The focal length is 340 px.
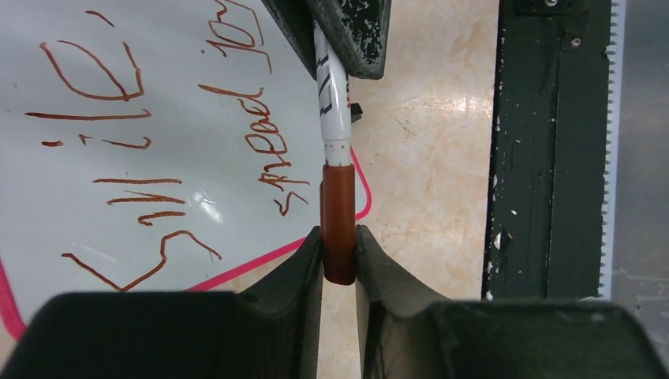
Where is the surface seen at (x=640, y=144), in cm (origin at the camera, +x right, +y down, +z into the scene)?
(32.4, -4.9, 36.2)

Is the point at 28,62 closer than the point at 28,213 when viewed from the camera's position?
No

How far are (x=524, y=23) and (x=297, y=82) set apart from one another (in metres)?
0.264

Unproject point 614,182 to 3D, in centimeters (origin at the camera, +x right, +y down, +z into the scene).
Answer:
(29.5, -0.7, 36.2)

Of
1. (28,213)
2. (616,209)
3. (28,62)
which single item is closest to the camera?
(28,213)

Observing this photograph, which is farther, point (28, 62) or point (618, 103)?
point (618, 103)

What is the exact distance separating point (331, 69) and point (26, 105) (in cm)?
19.1

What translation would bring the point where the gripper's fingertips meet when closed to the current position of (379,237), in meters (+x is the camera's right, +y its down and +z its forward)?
(0.043, 0.034, 0.229)

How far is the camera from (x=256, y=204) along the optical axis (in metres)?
0.265

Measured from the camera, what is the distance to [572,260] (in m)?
0.361

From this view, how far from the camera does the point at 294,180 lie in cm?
29.7

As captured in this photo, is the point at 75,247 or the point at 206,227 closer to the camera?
the point at 75,247

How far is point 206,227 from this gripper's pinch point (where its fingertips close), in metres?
0.124

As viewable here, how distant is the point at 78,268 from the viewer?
0.180 meters

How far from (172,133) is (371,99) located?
0.221 meters

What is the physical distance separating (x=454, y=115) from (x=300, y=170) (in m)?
0.192

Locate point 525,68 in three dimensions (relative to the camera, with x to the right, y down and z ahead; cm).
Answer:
(20.5, -13.4, 37.5)

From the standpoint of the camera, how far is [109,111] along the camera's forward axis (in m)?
0.214

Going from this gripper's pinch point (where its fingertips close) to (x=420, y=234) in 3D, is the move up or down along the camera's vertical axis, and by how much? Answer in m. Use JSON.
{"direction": "down", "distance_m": 0.030}

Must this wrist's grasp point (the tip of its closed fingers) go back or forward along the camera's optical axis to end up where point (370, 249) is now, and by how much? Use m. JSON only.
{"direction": "back", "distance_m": 0.039}

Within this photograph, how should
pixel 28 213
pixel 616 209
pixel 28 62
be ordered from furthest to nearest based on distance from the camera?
pixel 616 209
pixel 28 62
pixel 28 213

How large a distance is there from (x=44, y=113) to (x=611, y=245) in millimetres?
498

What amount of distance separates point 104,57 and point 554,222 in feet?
1.409

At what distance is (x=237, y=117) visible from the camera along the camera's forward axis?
0.277 metres

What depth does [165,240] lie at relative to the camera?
0.213m

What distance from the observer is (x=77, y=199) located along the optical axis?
7.44 inches

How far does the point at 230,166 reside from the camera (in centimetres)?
25.9
